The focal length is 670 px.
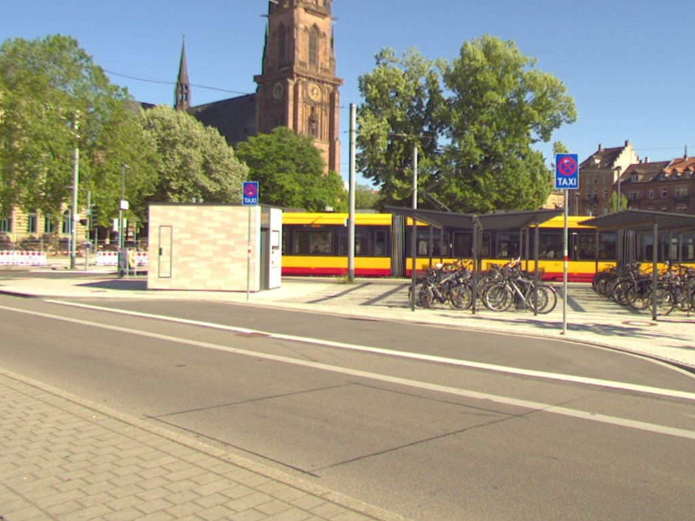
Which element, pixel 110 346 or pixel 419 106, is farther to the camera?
pixel 419 106

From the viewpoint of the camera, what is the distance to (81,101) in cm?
6626

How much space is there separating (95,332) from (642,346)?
9449mm

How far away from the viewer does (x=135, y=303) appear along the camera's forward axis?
1963cm

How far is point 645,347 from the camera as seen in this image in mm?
10248

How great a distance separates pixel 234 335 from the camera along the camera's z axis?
12423 millimetres

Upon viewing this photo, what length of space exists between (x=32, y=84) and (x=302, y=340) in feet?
212

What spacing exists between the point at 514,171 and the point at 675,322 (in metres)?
45.2

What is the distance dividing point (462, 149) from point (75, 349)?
161ft

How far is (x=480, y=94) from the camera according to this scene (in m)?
58.6

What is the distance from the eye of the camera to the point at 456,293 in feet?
54.8

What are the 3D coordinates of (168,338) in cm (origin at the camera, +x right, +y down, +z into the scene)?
(-301, 127, 1189)

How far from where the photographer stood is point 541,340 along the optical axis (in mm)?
11110

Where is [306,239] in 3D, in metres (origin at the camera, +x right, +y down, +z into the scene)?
(-2.11, -1.09, 36.31)

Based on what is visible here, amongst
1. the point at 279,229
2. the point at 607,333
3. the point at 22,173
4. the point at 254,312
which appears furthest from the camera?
the point at 22,173

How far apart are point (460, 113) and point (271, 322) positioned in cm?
4763

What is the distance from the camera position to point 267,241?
2366 centimetres

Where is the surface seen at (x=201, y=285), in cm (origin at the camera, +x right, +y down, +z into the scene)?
(-470, 75, 2265)

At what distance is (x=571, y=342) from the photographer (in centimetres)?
1103

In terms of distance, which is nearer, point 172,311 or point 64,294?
point 172,311

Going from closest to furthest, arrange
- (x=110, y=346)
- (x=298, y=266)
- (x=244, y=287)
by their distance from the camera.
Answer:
(x=110, y=346), (x=244, y=287), (x=298, y=266)

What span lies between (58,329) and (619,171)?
65.3 ft

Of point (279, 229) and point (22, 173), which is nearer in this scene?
point (279, 229)
